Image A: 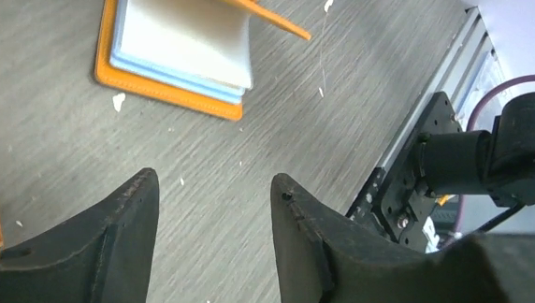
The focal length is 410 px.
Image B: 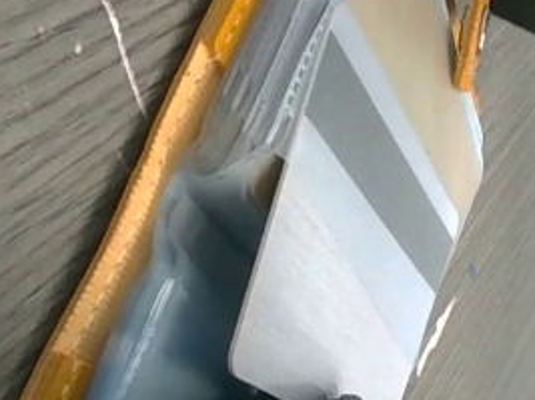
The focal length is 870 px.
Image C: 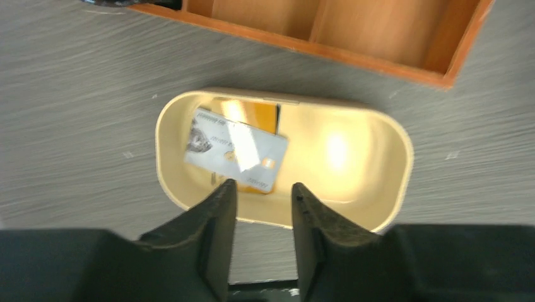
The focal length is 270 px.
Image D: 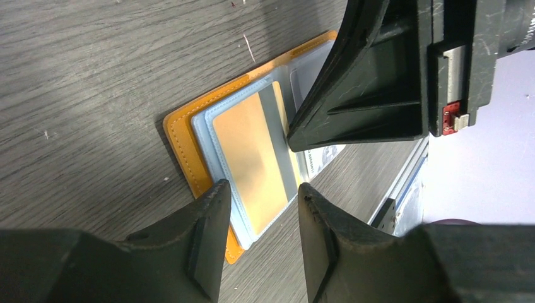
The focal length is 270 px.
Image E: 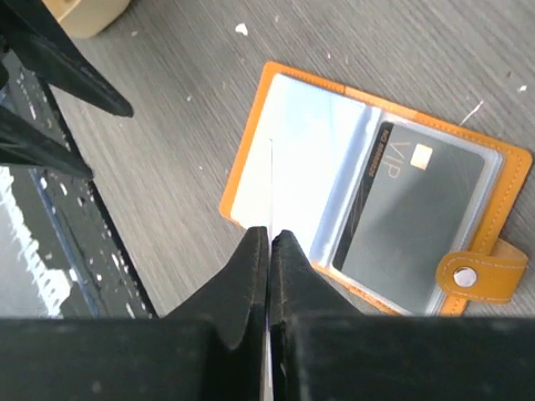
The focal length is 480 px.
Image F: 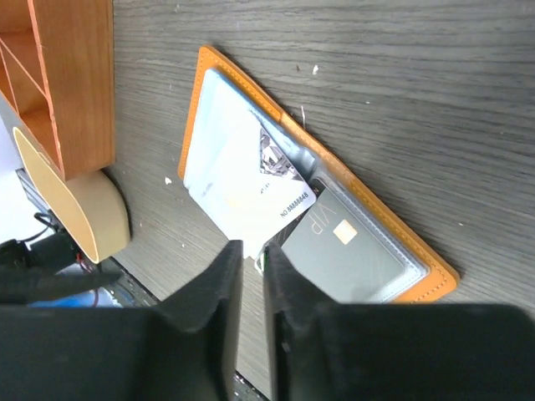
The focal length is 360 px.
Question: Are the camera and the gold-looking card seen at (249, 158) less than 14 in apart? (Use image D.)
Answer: Yes.

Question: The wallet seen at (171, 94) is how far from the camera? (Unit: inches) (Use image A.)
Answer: 9.5 in.

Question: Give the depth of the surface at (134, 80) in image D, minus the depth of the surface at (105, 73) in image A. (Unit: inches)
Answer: -4.0 in.

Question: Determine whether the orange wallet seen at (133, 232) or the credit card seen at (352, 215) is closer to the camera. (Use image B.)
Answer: The orange wallet.

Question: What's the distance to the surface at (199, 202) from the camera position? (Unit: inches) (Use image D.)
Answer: 4.3 in.

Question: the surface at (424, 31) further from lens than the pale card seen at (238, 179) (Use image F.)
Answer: No.

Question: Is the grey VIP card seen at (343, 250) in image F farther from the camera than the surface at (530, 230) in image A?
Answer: No.

